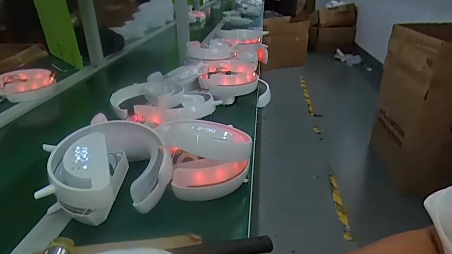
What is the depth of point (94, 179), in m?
0.428
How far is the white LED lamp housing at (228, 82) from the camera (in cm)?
87.5
